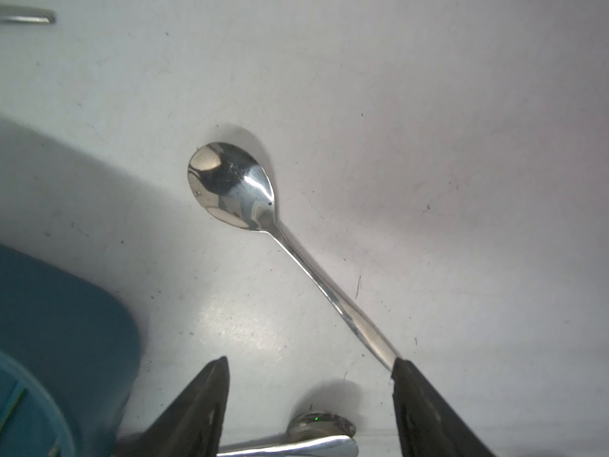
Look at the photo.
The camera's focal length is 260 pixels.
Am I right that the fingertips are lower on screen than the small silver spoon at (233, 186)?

Yes

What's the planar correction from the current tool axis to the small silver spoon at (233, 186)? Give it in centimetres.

Left by 4.1 centimetres; up by 4.7 centimetres

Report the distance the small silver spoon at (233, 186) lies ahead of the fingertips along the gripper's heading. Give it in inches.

2.6 inches

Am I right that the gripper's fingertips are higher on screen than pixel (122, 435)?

Yes

